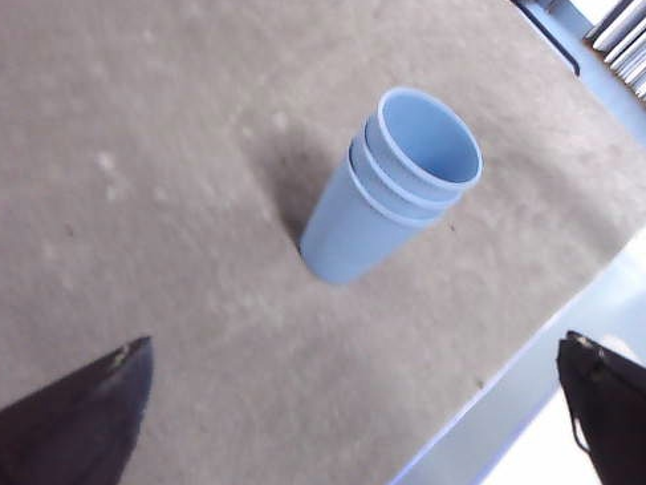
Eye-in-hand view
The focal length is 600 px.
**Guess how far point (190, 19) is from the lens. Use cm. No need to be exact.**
58cm

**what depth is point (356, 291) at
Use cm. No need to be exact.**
49cm

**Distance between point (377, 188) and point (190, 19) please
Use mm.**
310mm

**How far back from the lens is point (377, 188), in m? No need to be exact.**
0.38m

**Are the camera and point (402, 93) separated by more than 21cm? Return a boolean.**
True

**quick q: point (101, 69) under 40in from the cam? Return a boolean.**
True

